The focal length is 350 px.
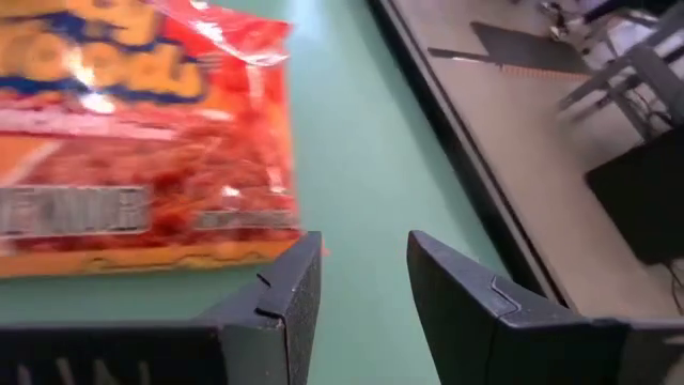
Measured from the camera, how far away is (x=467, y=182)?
0.221 metres

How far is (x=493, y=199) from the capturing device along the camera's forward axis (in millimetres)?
208

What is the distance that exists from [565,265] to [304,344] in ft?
6.275

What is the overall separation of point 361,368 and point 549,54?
11.407 feet

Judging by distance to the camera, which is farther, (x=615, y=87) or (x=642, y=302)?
(x=615, y=87)

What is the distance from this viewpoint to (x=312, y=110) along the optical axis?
20.0cm

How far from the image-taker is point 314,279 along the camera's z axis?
86mm

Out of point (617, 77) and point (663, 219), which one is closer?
point (663, 219)

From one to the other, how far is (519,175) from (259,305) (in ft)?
6.643

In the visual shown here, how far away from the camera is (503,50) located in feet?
8.252

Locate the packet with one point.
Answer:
(127,139)

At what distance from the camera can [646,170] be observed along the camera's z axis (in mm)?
1873

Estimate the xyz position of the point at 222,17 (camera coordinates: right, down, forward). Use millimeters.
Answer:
(-52, -77, 151)

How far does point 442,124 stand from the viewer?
0.764 ft

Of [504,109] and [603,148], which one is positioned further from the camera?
[603,148]

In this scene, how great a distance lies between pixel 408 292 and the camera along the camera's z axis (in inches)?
6.60

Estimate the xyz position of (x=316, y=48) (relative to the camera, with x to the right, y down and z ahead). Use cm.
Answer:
(-1.7, -9.6, 22.9)

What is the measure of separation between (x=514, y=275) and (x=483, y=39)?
8.871 ft
